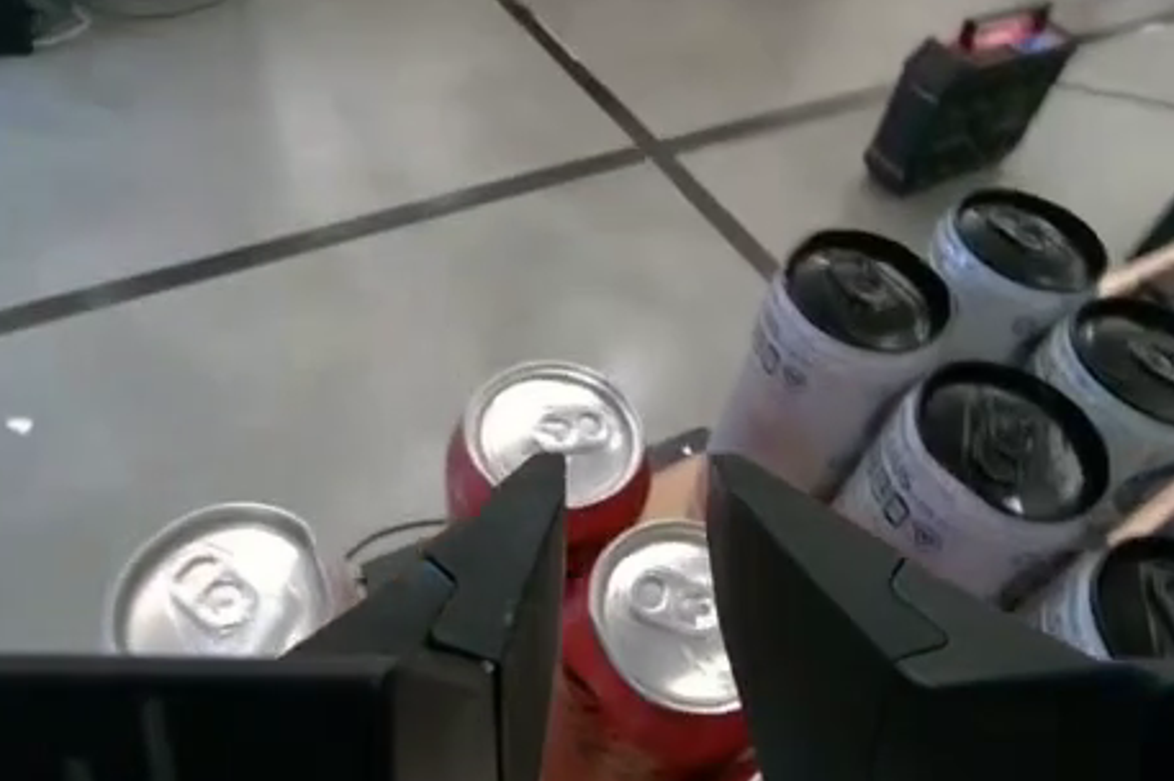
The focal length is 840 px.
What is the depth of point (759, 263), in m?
2.03
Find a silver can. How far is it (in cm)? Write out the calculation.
Position in the image: (229, 589)
Endpoints: (119, 580), (348, 580)
Span in pixels = 348 − 119 = 229 px
True span ≈ 5.6 cm
Depth = focal length × true span / span in pixels = 840 × 5.6 / 229 = 20.5 cm
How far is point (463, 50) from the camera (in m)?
2.55
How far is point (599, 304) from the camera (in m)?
1.88
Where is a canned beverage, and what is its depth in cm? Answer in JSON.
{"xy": [856, 307], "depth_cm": 25.9}
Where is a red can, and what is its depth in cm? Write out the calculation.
Position in the image: (548, 407)
Endpoints: (467, 416), (642, 502)
Span in pixels = √((642 − 467)² + (502 − 416)²) = 195 px
True span ≈ 5.8 cm
Depth = focal length × true span / span in pixels = 840 × 5.8 / 195 = 25.0 cm
